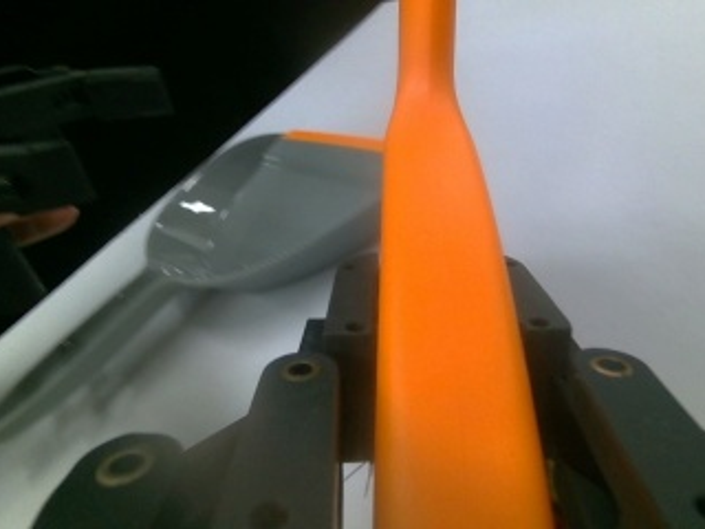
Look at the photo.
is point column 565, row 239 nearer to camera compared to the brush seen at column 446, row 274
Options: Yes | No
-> No
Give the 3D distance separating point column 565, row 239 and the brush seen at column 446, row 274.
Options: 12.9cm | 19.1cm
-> 12.9cm
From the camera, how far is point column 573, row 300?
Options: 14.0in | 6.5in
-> 6.5in
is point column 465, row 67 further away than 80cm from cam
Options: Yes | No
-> No
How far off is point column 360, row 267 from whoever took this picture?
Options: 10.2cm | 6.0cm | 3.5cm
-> 10.2cm
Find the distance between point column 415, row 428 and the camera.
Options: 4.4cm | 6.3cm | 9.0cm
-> 6.3cm
